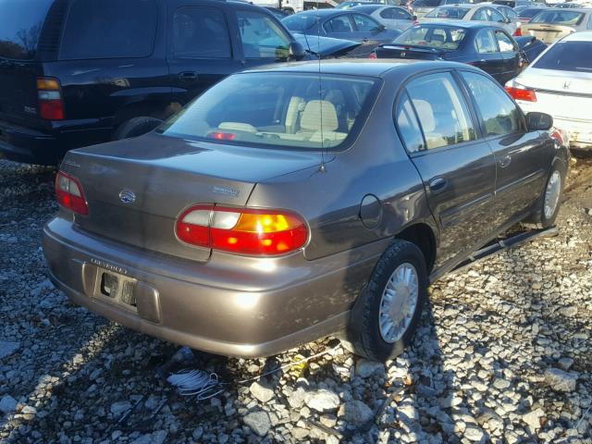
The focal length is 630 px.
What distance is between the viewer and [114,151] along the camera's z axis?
124 inches

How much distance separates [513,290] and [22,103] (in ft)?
14.0

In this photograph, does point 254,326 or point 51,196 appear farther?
point 51,196

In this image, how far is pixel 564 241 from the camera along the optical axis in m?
5.28

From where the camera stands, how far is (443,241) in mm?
3711

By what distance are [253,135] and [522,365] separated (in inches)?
74.4

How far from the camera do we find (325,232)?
2.76 m

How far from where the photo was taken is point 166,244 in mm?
2781

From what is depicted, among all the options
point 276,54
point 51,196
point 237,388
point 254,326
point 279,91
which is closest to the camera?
point 254,326

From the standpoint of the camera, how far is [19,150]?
550 cm

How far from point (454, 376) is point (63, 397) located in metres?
1.95

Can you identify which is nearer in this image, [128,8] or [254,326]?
[254,326]

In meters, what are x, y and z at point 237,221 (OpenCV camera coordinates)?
(-0.24, 0.00, 2.62)

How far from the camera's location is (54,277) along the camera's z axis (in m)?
3.28

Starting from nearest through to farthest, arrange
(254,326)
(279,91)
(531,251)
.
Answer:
(254,326), (279,91), (531,251)

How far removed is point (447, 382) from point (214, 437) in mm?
1228

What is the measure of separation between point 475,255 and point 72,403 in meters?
2.97

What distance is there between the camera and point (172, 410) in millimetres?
2955

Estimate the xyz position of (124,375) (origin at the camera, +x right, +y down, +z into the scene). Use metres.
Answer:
(-0.87, 0.78, 3.21)

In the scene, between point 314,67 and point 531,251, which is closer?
point 314,67

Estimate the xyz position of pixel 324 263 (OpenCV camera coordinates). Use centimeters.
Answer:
(12, 18, 277)

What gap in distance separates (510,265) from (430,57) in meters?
5.60

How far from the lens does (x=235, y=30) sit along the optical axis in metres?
6.96
